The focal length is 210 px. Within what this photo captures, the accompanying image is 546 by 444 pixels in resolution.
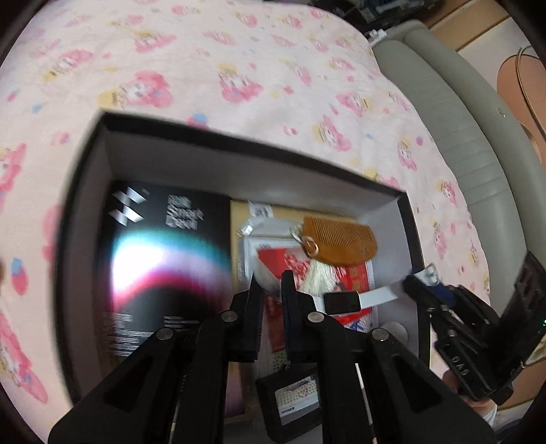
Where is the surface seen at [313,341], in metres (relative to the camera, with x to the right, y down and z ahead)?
(0.016, 0.044, 0.070)

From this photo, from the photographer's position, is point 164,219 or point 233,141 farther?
point 164,219

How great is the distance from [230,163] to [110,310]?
0.133 metres

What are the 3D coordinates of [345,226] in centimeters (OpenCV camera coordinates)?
(8.4, 0.4, 22.7)

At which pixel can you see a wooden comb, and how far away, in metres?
(341, 239), 0.212 metres

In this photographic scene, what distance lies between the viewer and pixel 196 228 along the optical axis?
152 millimetres

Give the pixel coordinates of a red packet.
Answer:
[300,260]

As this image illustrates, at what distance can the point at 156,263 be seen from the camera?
12.9cm

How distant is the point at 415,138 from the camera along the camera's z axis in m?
0.442

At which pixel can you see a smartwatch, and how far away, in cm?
(341, 302), 17.5 cm

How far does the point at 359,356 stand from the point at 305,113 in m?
0.364

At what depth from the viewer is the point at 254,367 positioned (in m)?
0.139

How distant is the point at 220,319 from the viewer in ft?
0.255

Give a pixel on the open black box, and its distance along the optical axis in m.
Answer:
[238,142], 0.121 m

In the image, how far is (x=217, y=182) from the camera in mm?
159

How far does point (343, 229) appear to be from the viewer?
222mm

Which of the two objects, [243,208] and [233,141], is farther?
[243,208]

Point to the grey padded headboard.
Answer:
[460, 136]

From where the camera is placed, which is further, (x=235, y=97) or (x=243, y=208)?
(x=235, y=97)

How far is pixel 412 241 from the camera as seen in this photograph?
0.205 meters

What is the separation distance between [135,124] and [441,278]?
510 millimetres

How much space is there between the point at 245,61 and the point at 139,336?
443 mm
